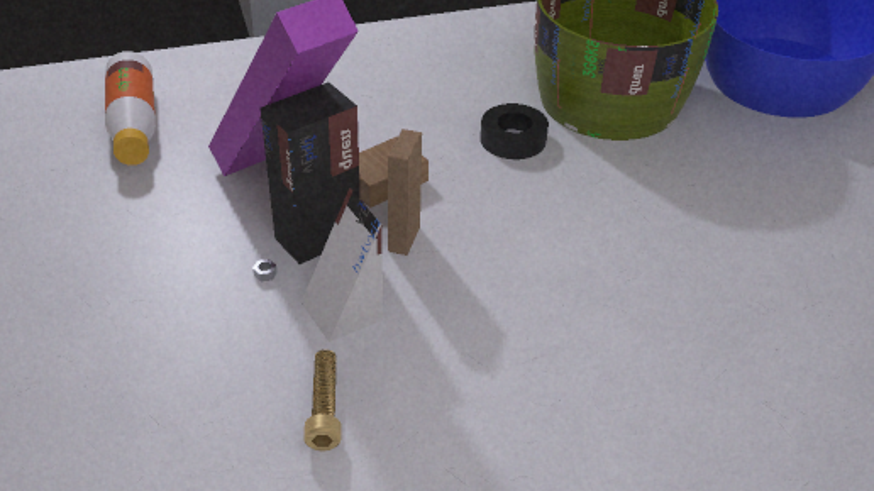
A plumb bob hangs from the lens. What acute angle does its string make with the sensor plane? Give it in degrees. 41
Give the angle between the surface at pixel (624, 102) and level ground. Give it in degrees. 82
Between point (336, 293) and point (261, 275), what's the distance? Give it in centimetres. 8.0
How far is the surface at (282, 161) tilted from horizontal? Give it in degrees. 90
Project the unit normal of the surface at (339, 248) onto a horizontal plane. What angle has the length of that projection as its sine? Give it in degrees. 64
